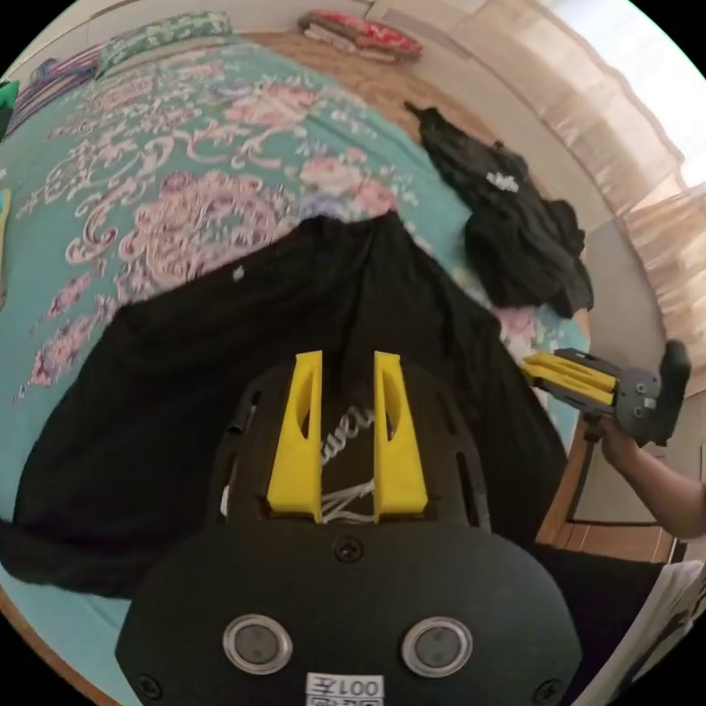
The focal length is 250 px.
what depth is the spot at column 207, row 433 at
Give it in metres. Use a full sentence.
The camera sees the spot at column 207, row 433 at a depth of 0.184 metres.
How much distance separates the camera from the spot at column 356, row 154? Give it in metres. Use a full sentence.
The spot at column 356, row 154 lies at roughly 0.359 metres from the camera.
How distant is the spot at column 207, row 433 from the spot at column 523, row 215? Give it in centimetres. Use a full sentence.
The 3D distance between the spot at column 523, row 215 and the spot at column 207, row 433 comes to 66.8 centimetres.
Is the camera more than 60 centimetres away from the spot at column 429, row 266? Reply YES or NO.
NO
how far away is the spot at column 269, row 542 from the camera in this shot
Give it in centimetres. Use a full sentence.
From the viewpoint of this photo, the spot at column 269, row 542 is 4.6 centimetres away.
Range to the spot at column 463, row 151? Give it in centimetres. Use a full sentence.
Looking through the camera, the spot at column 463, row 151 is about 56.2 centimetres away.
